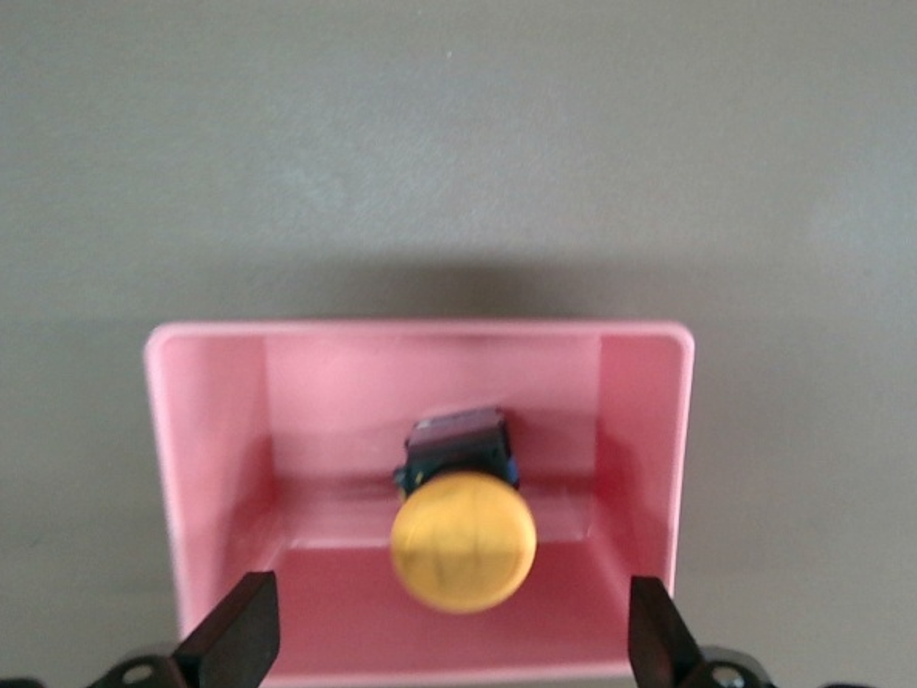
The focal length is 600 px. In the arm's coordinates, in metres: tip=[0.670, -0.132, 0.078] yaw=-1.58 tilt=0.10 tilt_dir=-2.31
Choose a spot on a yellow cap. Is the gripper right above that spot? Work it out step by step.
Yellow cap: at (461, 529)
Going straight down, the gripper lands at: (459, 591)
Error right in the picture ≈ 0.001 m
Error up in the picture ≈ 0.021 m
Picture right, in the arm's axes = (cos(yaw), sin(yaw)) = (cos(-1.58), sin(-1.58)) = (-0.009, -1.000)
Picture up, in the arm's axes = (-sin(yaw), cos(yaw)) = (1.000, -0.009)
Move = error right * picture right + error up * picture up = 0.001 * (-0.009, -1.000) + 0.021 * (1.000, -0.009) = (0.021, -0.001) m
New position = tip + move = (0.670, -0.132) + (0.021, -0.001) = (0.691, -0.133) m
Distance to move = sqrt(0.021^2 + (-0.001)^2) = 0.021 m
Lined up (within 0.02 m)? 0.021 >= 0.02, so no
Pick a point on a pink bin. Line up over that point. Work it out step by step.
Pink bin: at (283, 418)
Going straight down, the gripper lands at: (459, 591)
Error right in the picture ≈ -0.063 m
Error up in the picture ≈ 0.032 m
Picture right, in the arm's axes = (cos(yaw), sin(yaw)) = (cos(-1.58), sin(-1.58)) = (-0.009, -1.000)
Picture up, in the arm's axes = (-sin(yaw), cos(yaw)) = (1.000, -0.009)
Move = error right * picture right + error up * picture up = -0.063 * (-0.009, -1.000) + 0.032 * (1.000, -0.009) = (0.033, 0.063) m
New position = tip + move = (0.670, -0.132) + (0.033, 0.063) = (0.703, -0.069) m
Distance to move = sqrt(0.033^2 + 0.063^2) = 0.071 m
Lined up before the move (within 0.02 m)? 0.071 >= 0.02, so no
